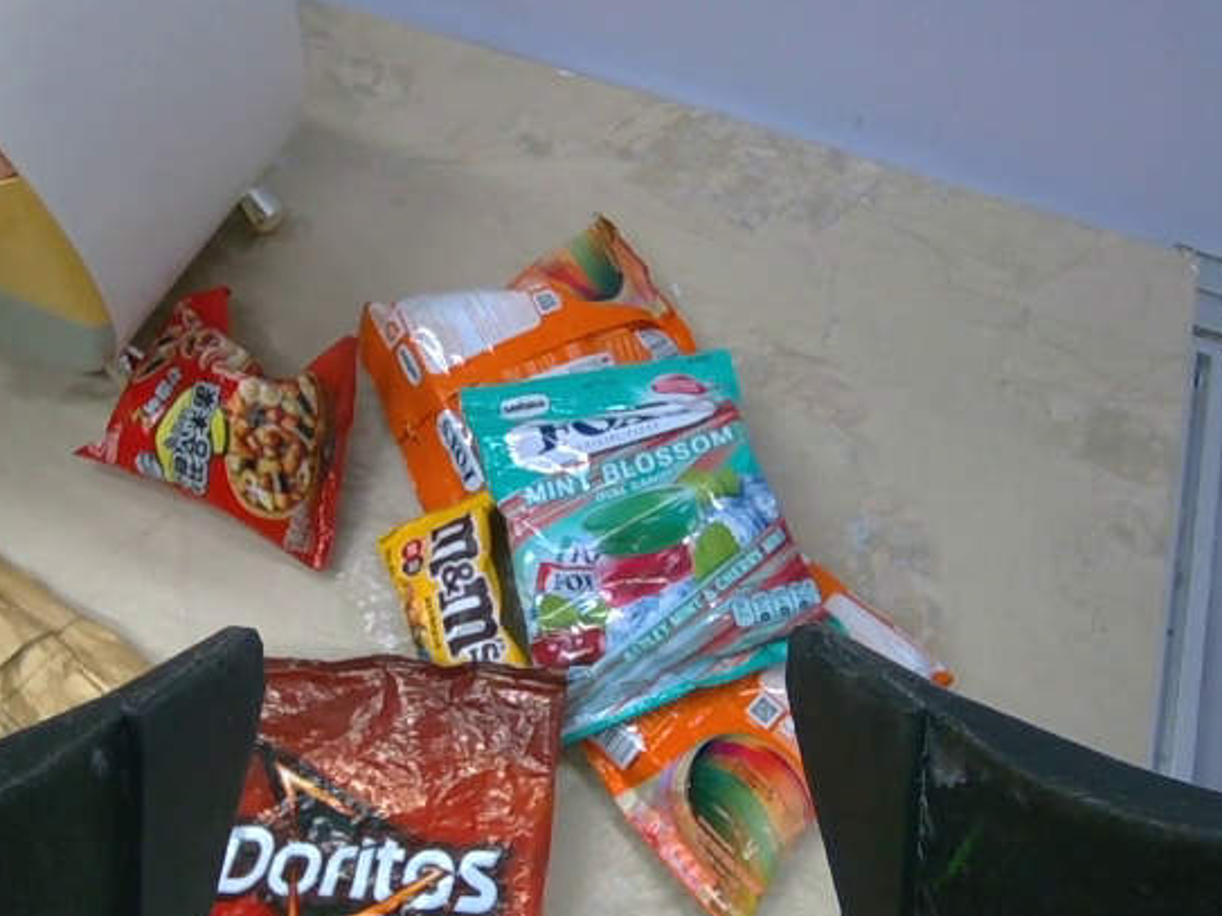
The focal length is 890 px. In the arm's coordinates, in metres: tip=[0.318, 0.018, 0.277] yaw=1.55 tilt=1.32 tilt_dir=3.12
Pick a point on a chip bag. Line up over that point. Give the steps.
Chip bag: pixel (588, 309)
Going straight down, the gripper lands at: (524, 820)
Offset right in the image ≈ 0.033 m
Offset up in the image ≈ 0.254 m
Image right, in the arm's axes = (cos(yaw), sin(yaw)) = (cos(1.55), sin(1.55)) = (0.021, 1.000)
Image up, in the arm's axes = (-sin(yaw), cos(yaw)) = (-1.000, 0.021)
Move = offset right * image right + offset up * image up = 0.033 * (0.021, 1.000) + 0.254 * (-1.000, 0.021) = (-0.253, 0.038) m
New position = tip + move = (0.318, 0.018) + (-0.253, 0.038) = (0.065, 0.056) m
Distance to move = sqrt((-0.253)^2 + 0.038^2) = 0.256 m
Lined up before the move (within 0.02 m)? 0.256 >= 0.02, so no
